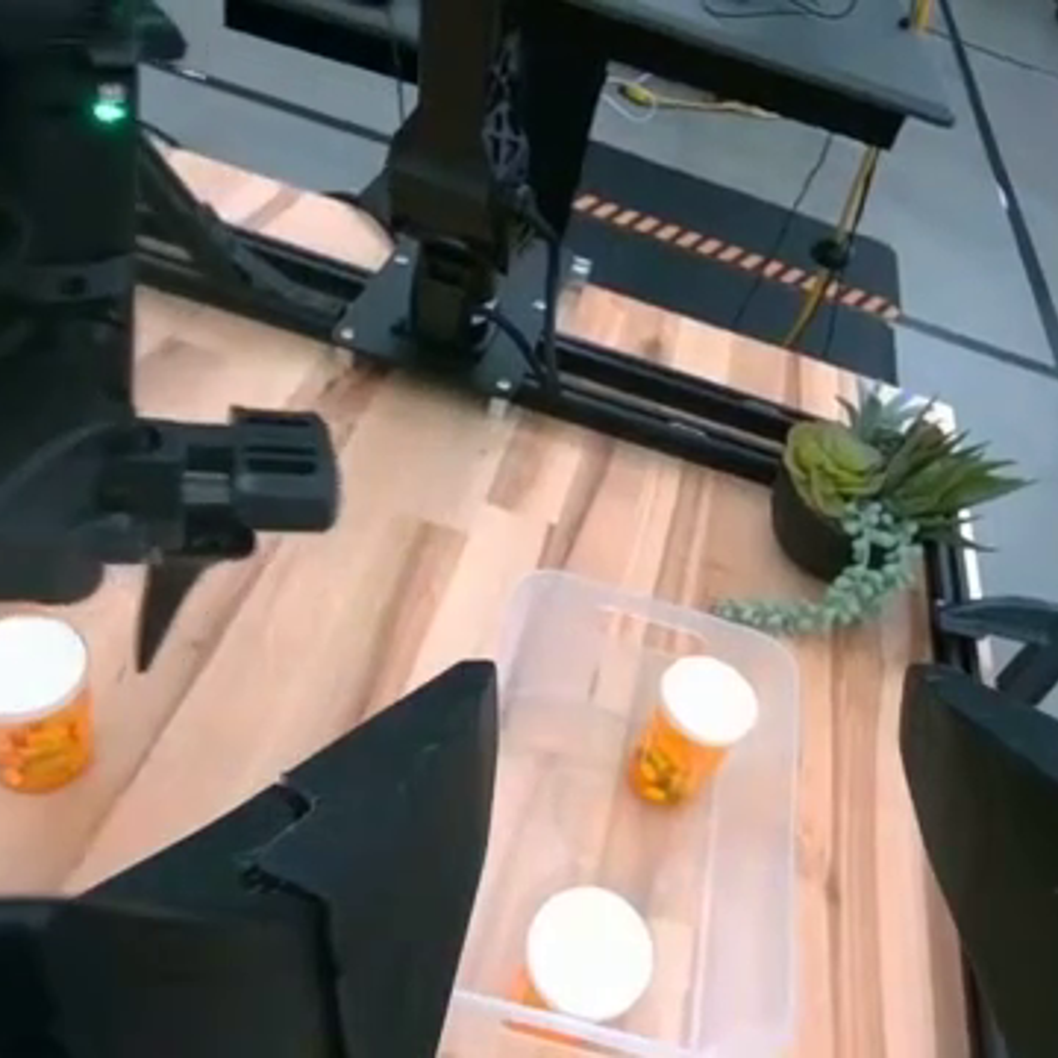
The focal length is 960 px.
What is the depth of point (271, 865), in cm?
6.1
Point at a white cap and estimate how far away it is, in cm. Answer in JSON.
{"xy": [586, 941], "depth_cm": 34.1}
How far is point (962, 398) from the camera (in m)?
2.497
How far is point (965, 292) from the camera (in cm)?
293.7
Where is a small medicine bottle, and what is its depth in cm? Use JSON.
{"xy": [19, 662], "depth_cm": 36.2}
